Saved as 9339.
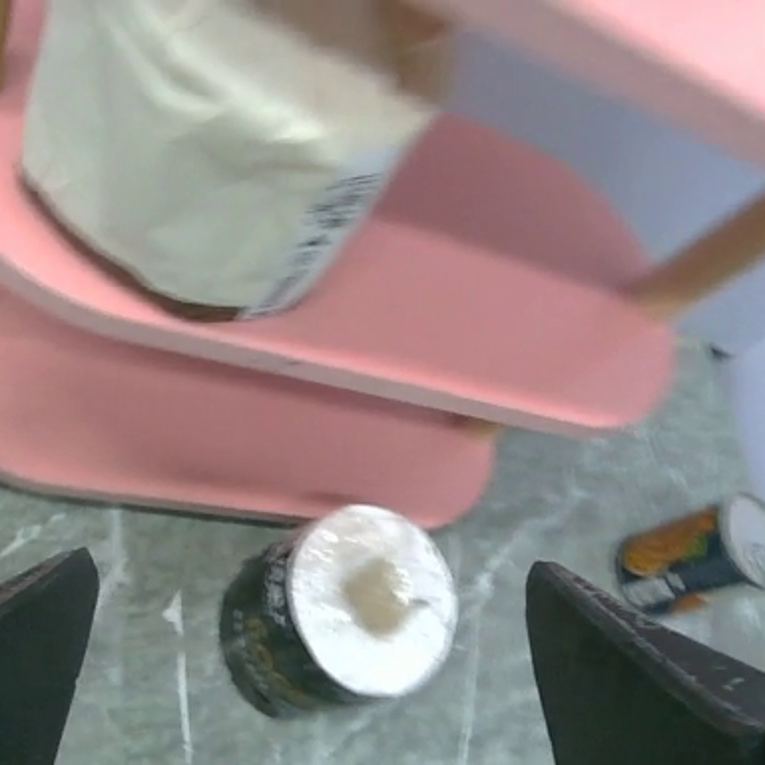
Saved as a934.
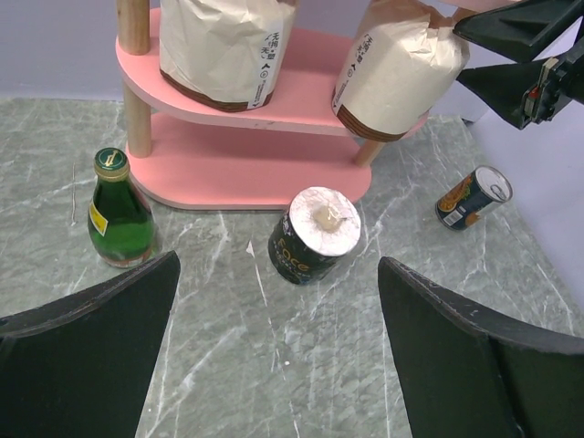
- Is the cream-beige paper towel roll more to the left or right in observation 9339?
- Left
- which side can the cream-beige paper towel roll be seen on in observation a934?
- Right
